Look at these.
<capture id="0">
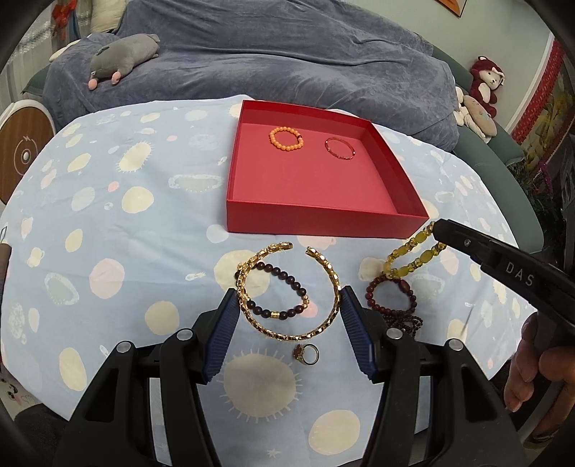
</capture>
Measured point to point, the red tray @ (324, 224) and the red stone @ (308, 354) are 0.130 metres apart.
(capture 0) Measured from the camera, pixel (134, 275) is 0.180 metres away.
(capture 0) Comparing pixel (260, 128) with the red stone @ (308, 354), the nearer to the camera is the red stone @ (308, 354).
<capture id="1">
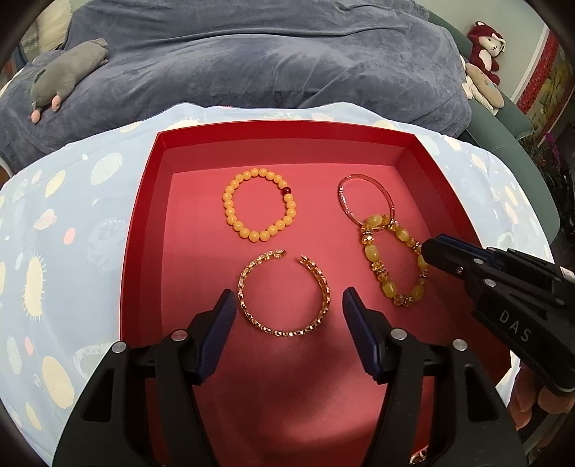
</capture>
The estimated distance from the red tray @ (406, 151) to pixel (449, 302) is 0.156 metres.
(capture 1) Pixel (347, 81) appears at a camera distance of 0.575 metres.
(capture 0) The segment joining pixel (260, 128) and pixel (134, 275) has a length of 0.301 metres.
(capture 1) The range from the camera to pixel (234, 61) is 0.482 metres.
